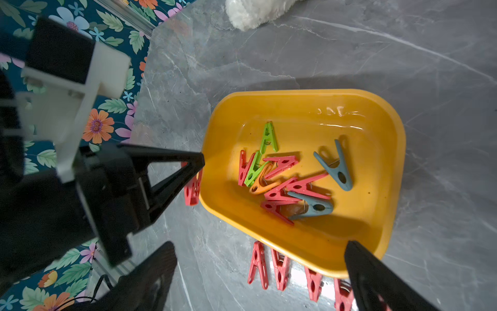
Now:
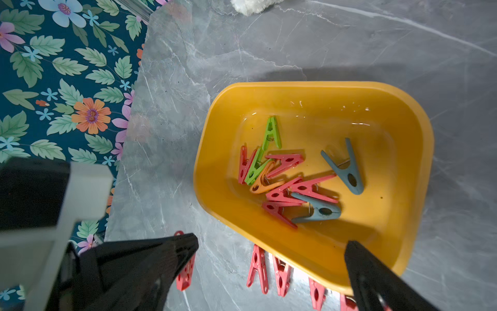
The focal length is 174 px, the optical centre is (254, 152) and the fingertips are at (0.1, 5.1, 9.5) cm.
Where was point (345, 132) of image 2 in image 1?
[335, 135]
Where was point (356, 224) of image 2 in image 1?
[347, 218]
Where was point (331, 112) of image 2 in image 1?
[322, 117]
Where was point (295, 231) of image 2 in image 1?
[292, 227]
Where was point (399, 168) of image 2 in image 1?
[382, 165]
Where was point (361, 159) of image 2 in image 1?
[351, 158]
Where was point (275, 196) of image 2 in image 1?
[273, 195]
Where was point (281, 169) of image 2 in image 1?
[278, 170]
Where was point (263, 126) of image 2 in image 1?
[261, 131]
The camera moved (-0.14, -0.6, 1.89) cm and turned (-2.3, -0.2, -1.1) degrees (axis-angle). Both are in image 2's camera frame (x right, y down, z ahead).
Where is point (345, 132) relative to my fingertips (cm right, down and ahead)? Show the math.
Same point in image 1: (335, 135)
Lens distortion: small
Without the rotation = (335, 135) rotated by (2.3, 0.2, 1.1) degrees = (336, 129)
Shift in x = 336 - 345 = -9 px, too small to triangulate
Depth by eye ≈ 20.6 cm
Right of the camera ≈ 10.7 cm
Down from the camera ≈ -2.1 cm
From the fingertips = (right, down, depth) - fingertips = (10.7, -2.1, 20.6) - (0.1, 5.1, 9.5) = (10.6, -7.2, 11.1) cm
Would the fingertips close on that exact spot? no
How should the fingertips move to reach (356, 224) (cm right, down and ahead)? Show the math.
Same point in image 1: (347, 218)
Lens distortion: small
Without the rotation = (347, 218) rotated by (2.3, 0.2, 1.1) degrees = (345, 212)
Shift in y = 212 - 224 = -12 px
Pixels from centre = 212 - 152 = 60 px
Depth = (focal length · move down - pixels from centre · move ahead) / shift = (174 · (-0.6) - 60 · 1.89) / (-12) = (-104.4 - 113.4) / (-12) = -217.8 / (-12) = 18.2 cm
Right of the camera ≈ 10.7 cm
Down from the camera ≈ 7.0 cm
From the fingertips = (right, down, depth) - fingertips = (10.7, 7.0, 18.2) - (0.1, 5.1, 9.5) = (10.6, 1.9, 8.7) cm
Would the fingertips close on that exact spot? no
